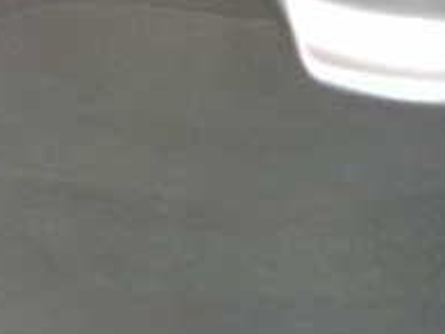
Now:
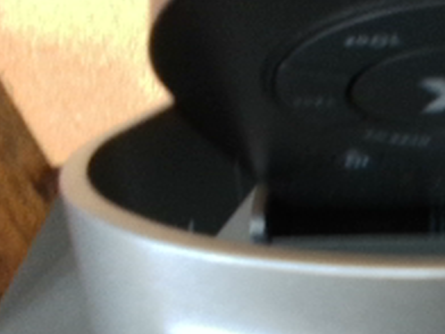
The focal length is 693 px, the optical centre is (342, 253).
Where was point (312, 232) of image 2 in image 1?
out of view
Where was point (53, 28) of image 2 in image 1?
out of view
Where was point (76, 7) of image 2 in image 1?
out of view
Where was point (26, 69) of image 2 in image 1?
out of view
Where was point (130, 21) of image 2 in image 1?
out of view
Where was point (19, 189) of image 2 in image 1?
out of view
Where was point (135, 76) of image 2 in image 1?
out of view
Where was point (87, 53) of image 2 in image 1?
out of view
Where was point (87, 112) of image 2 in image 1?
out of view
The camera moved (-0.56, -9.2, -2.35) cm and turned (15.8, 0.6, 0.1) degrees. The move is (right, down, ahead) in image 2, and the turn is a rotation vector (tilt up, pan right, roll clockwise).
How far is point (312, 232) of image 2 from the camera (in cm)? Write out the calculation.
Same point in image 1: out of view, so can't triangulate
Estimated depth ~ 20.9 cm
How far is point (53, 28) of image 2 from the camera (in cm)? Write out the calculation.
Same point in image 1: out of view, so can't triangulate
Estimated depth ~ 51.9 cm
